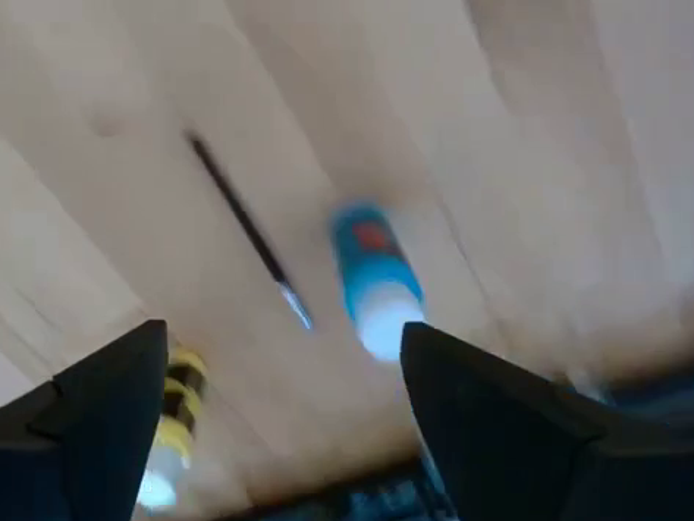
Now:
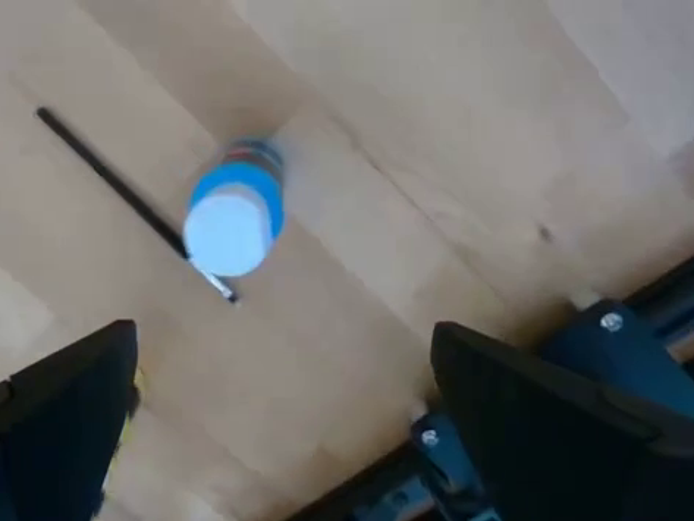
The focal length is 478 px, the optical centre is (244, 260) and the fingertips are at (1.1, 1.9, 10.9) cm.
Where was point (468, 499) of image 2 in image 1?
[441, 507]
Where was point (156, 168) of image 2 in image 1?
[278, 204]
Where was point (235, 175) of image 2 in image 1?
[395, 271]
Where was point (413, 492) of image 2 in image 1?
[404, 492]
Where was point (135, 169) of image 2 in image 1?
[258, 202]
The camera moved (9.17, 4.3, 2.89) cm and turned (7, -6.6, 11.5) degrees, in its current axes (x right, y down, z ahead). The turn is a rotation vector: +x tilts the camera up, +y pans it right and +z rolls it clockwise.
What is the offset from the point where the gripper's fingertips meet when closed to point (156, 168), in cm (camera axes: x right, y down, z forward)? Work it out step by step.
Same point in image 1: (278, 204)
Lens distortion: small
Corrected for the turn = (278, 204) rotated by (-7, 6.6, -11.5) degrees = (327, 251)
Parallax in x = 327 - 156 = 171 px
Pixels from centre = 327 - 244 = 83 px
Depth = (focal length * move right - pixels from centre * move ahead) / parallax = (478 * 9.17 - 83 * 2.89) / 171 = (4383.26 - 239.87) / 171 = 4143.39 / 171 = 24.2 cm
Right of the camera = (x - centre x) * depth / focal length = (156 - 244) * 24.2 / 478 = -4.5 cm
Down from the camera = (y - centre y) * depth / focal length = (168 - 260) * 24.2 / 478 = -4.7 cm
From the fingertips = (right, down, depth) - fingertips = (-4.5, -4.7, 24.2) - (1.1, 1.9, 10.9) = (-5.6, -6.6, 13.3) cm
Is that point where the fingertips would close? no
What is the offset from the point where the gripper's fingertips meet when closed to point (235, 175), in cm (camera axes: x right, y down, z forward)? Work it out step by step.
Same point in image 1: (395, 271)
Lens distortion: small
Corrected for the turn = (395, 271) rotated by (-7, 6.6, -11.5) degrees = (464, 294)
Parallax in x = 464 - 235 = 229 px
Pixels from centre = 464 - 244 = 220 px
Depth = (focal length * move right - pixels from centre * move ahead) / parallax = (478 * 9.17 - 220 * 2.89) / 229 = (4383.26 - 635.8) / 229 = 3747.46 / 229 = 16.4 cm
Right of the camera = (x - centre x) * depth / focal length = (235 - 244) * 16.4 / 478 = -0.3 cm
Down from the camera = (y - centre y) * depth / focal length = (175 - 260) * 16.4 / 478 = -2.9 cm
From the fingertips = (right, down, depth) - fingertips = (-0.3, -2.9, 16.4) - (1.1, 1.9, 10.9) = (-1.4, -4.8, 5.5) cm
Is that point where the fingertips would close? no
